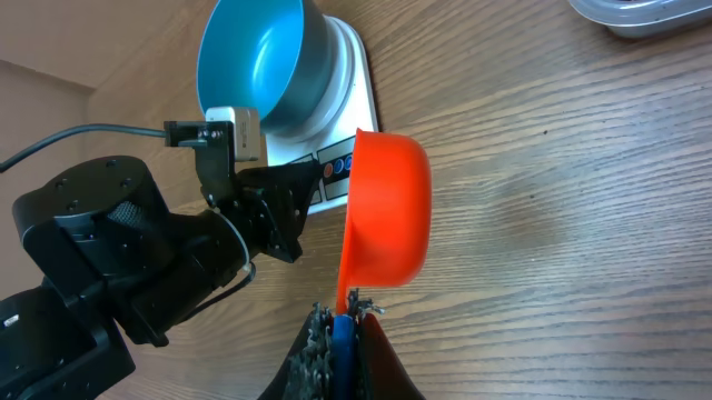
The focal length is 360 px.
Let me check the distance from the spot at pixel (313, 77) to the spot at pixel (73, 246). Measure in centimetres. About 22.8 cm, straight-line.
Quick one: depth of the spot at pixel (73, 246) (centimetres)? Depth: 19.4 cm.
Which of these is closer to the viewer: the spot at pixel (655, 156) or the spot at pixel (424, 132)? The spot at pixel (655, 156) is nearer.
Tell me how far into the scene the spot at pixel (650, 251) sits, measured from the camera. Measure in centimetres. It's about 23.7 cm away.
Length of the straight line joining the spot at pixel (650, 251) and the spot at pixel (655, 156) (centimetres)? They're about 6.4 cm apart.
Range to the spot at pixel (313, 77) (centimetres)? Roughly 33.5 cm from the viewpoint.
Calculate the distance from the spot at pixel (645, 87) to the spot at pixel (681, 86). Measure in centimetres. About 1.8 cm apart.
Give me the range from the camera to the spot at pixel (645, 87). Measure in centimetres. Depth: 24.6 cm.
